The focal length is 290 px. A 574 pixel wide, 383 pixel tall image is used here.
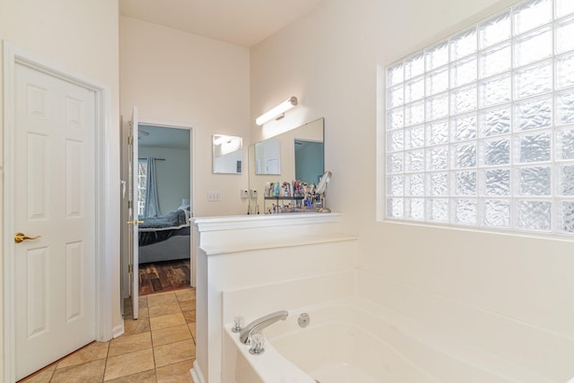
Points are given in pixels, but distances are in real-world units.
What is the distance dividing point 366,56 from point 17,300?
8.94 feet

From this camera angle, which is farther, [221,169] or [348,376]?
[221,169]

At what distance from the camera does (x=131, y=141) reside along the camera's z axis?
261cm

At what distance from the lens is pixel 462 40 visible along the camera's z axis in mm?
1584

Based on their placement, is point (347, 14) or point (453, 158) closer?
point (453, 158)

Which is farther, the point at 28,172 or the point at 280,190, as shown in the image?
the point at 280,190

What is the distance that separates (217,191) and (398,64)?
233 centimetres

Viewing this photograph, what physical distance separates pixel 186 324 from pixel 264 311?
45.6 inches

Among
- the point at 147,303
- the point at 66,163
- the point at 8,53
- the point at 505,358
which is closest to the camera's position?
the point at 505,358

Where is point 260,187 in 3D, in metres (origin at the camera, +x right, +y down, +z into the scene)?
(-0.31, -0.04, 3.36)

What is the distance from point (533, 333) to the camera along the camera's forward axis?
4.11 feet

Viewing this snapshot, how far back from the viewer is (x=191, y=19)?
299 cm

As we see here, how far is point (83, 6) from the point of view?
210cm

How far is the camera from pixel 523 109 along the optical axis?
1.35 metres

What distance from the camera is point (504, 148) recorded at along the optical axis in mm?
1411

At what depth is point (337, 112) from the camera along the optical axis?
2324mm

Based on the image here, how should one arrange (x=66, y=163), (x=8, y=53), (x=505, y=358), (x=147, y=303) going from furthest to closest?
1. (x=147, y=303)
2. (x=66, y=163)
3. (x=8, y=53)
4. (x=505, y=358)

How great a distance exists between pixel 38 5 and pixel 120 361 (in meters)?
2.33

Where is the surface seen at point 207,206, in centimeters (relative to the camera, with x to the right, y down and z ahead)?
(-92, 17, 338)

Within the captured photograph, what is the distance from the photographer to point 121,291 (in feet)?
8.95

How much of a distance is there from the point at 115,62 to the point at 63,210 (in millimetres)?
1202

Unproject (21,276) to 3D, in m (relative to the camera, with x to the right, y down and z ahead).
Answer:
(-1.62, 0.52, 1.78)

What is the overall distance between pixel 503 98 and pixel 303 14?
6.63 feet
